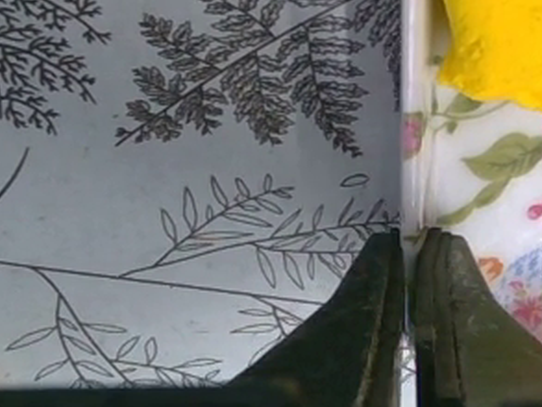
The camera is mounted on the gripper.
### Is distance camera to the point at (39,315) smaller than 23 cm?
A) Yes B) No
A)

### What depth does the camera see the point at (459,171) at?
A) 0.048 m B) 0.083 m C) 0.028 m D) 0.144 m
D)

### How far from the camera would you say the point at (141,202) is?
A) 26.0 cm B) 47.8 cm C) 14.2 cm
C)

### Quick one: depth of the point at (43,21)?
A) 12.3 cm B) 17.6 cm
A)

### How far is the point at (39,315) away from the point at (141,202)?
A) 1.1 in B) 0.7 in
A)

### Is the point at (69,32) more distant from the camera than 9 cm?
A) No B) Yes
B)

